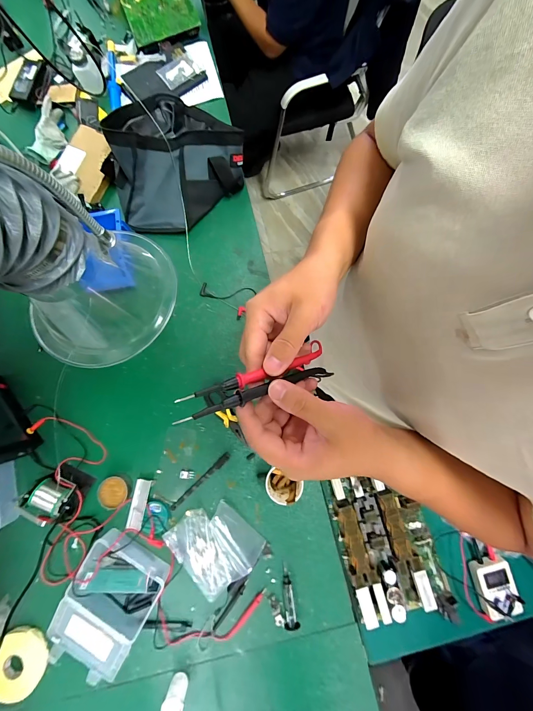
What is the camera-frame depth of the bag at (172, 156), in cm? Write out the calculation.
Edge pixels: (104, 137), (243, 138)
Actual size parallel to the image plane ~ 35.7 cm
Size in pixels = sqrt((243 - 104)**2 + (138 - 137)**2) = 139 px
Focal length ~ 290 px
Depth = focal length * actual size / size in pixels = 290 * 35.7 / 139 = 74.5 cm
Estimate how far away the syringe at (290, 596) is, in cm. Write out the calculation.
Edge pixels: (286, 569), (291, 631)
Actual size parallel to the image plane ~ 13.0 cm
Size in pixels = sqrt((291 - 286)**2 + (631 - 569)**2) = 62 px
Depth = focal length * actual size / size in pixels = 290 * 13.0 / 62 = 60.8 cm
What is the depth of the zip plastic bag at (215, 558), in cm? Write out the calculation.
Edge pixels: (188, 510), (241, 579)
Actual size parallel to the image plane ~ 18.6 cm
Size in pixels = sqrt((241 - 188)**2 + (579 - 510)**2) = 87 px
Depth = focal length * actual size / size in pixels = 290 * 18.6 / 87 = 62.0 cm
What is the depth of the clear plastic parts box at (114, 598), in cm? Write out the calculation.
Edge pixels: (126, 532), (54, 663)
Actual size parallel to the image plane ~ 30.0 cm
Size in pixels = sqrt((126 - 54)**2 + (663 - 532)**2) = 149 px
Depth = focal length * actual size / size in pixels = 290 * 30.0 / 149 = 58.4 cm
